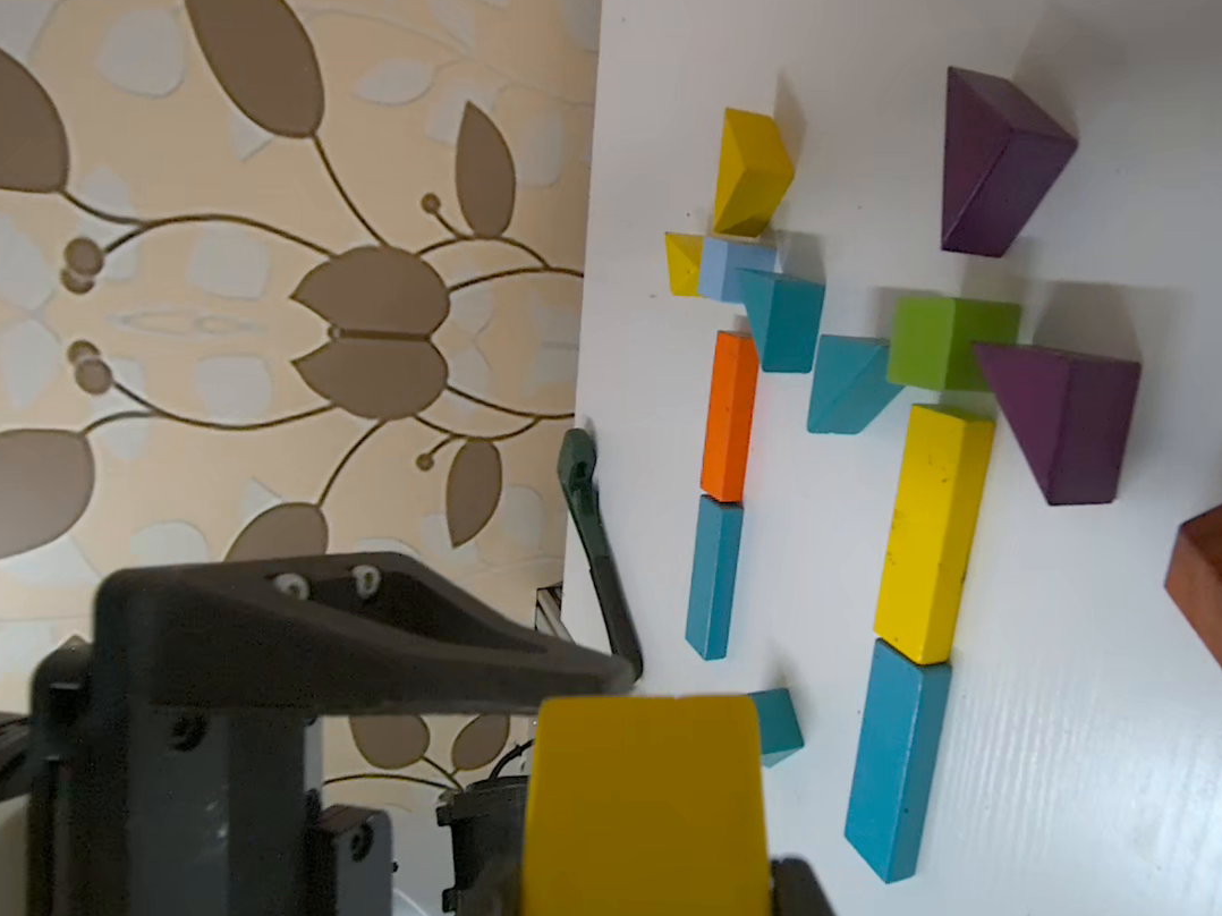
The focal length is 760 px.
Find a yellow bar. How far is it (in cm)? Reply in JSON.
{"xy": [949, 441], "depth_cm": 27.2}
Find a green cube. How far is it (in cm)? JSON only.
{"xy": [941, 328], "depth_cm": 25.3}
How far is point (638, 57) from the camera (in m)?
0.53
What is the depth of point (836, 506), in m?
0.35
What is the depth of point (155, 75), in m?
0.62
